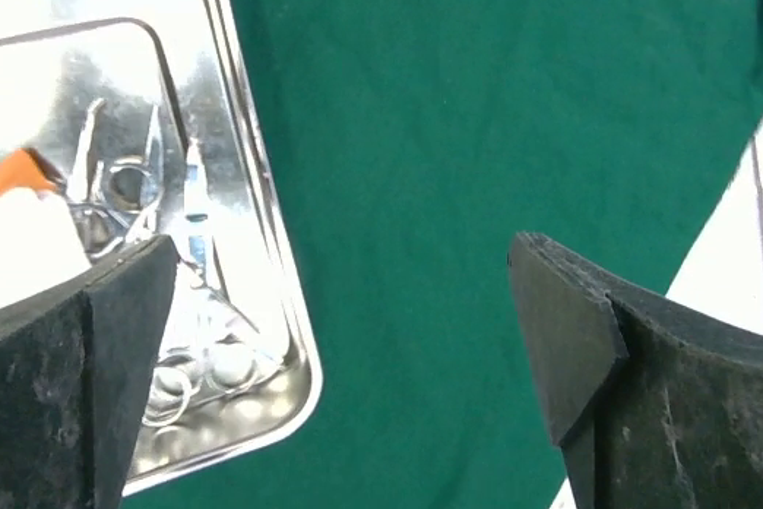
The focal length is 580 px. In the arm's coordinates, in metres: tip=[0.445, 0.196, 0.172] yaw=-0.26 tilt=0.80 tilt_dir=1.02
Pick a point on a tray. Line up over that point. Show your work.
Tray: pixel (29, 21)
Where the gripper would land: (274, 183)
Gap right in the picture ≈ -0.103 m
Gap up in the picture ≈ 0.074 m
Picture right, in the arm's axes = (cos(yaw), sin(yaw)) = (cos(-0.26), sin(-0.26)) = (0.966, -0.257)
Picture up, in the arm's axes = (-sin(yaw), cos(yaw)) = (0.257, 0.966)
Move = gap right × picture right + gap up × picture up = -0.103 × (0.966, -0.257) + 0.074 × (0.257, 0.966) = (-0.080, 0.098) m
Goal = tip + move = (0.445, 0.196) + (-0.080, 0.098) = (0.365, 0.294) m
Length of the move = √((-0.080)² + 0.098²) = 0.127 m
Lined up before the move (within 0.02 m)? 0.127 ≥ 0.02, so no
